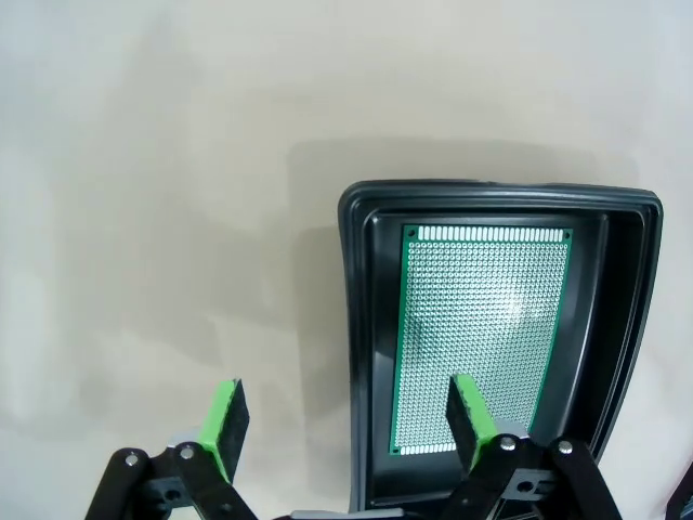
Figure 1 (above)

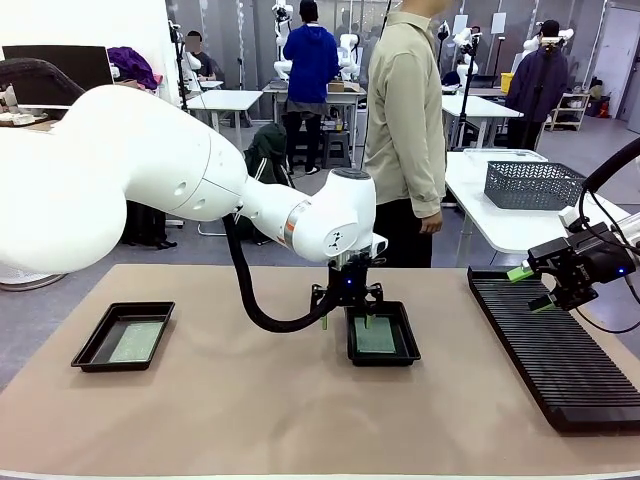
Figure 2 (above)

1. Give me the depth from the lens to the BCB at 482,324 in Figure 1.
6.6 inches, roughly.
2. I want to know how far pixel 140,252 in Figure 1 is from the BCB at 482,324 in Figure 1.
Close to 6.1 inches.
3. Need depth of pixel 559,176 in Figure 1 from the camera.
Close to 5.9 inches.
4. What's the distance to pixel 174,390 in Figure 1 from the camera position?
6.8 inches or so.
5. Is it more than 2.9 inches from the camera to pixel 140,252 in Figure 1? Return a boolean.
True
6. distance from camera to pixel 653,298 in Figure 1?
6.7 inches, roughly.
